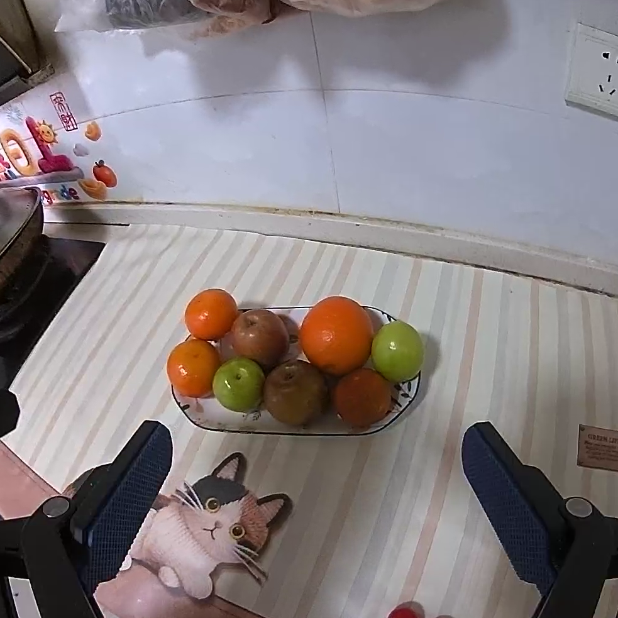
[request] Find the true width of the green apple at 397,352. (Unit: centimetres) Number only.
[reply] 5.0
